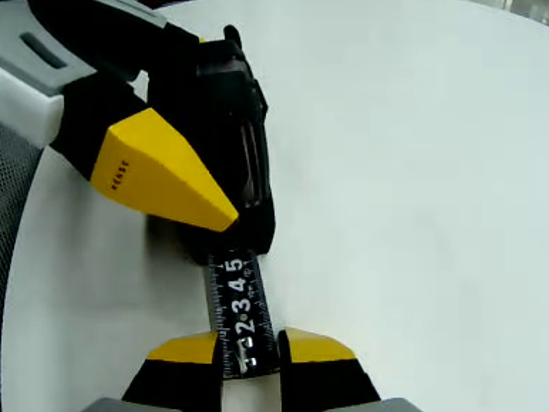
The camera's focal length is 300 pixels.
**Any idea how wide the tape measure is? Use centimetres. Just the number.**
2.4

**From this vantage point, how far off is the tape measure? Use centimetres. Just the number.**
12.5

